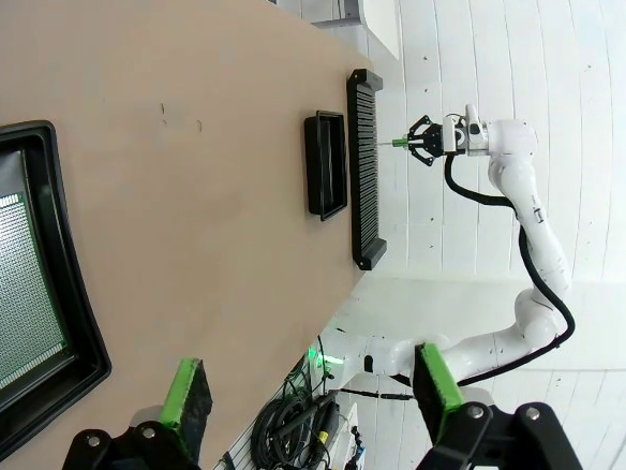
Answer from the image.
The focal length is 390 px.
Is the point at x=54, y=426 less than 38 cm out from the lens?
yes
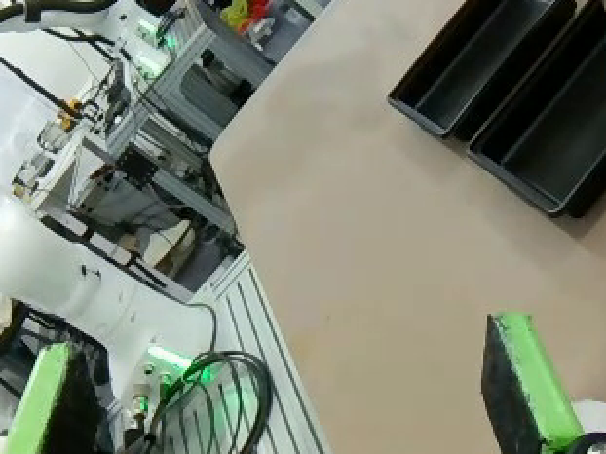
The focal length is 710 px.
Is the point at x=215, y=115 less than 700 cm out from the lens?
yes
